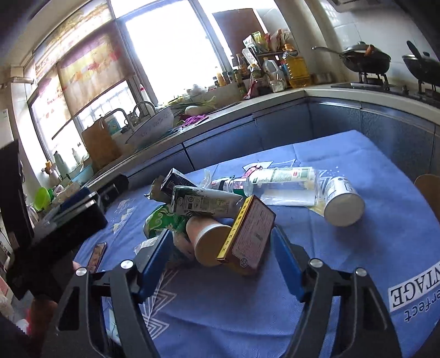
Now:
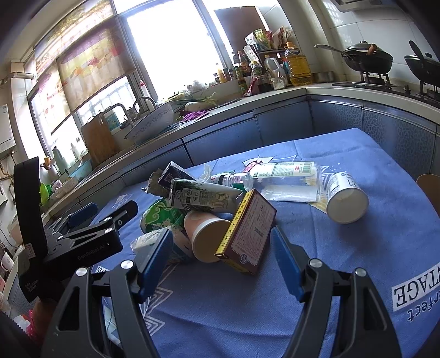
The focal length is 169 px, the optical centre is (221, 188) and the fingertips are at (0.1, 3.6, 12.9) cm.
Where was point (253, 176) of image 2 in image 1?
[253, 182]
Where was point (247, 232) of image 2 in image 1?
[247, 237]
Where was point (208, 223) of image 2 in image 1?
[209, 229]
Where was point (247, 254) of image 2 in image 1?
[247, 258]
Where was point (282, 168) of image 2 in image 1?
[280, 173]
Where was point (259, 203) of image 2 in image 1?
[259, 208]
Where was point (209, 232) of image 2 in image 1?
[210, 237]
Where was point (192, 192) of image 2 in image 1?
[194, 199]
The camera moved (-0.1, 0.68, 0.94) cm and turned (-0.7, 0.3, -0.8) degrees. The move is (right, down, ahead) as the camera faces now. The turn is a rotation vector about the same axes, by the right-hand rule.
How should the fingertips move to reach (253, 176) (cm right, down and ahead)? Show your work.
Same point in image 1: (253, 182)
Lens distortion: small
Corrected for the turn = (253, 182) rotated by (0.7, -0.3, 0.8) degrees = (252, 180)
Disparity in y = 180 - 176 = 4 px, too small to triangulate
Depth ≈ 30.0 cm
Right of the camera ≈ 5.9 cm
Down from the camera ≈ -2.1 cm
Offset = (right, down, depth) - fingertips = (5.9, -2.1, 30.0) - (0.1, 3.6, 12.9) = (5.8, -5.7, 17.1) cm
Between the fingers? no
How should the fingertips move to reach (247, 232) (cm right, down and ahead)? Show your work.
Same point in image 1: (247, 237)
Lens distortion: small
Corrected for the turn = (247, 237) rotated by (0.7, -0.3, 0.8) degrees = (245, 235)
Disparity in y = 235 - 232 = 3 px, too small to triangulate
Depth ≈ 22.3 cm
Right of the camera ≈ 3.5 cm
Down from the camera ≈ 6.1 cm
Offset = (right, down, depth) - fingertips = (3.5, 6.1, 22.3) - (0.1, 3.6, 12.9) = (3.4, 2.5, 9.4) cm
Between the fingers? no
